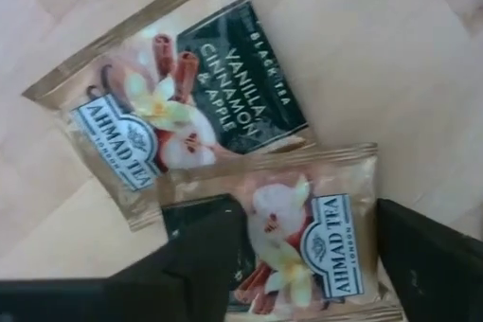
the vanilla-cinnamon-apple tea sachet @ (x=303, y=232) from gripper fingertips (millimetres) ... 22
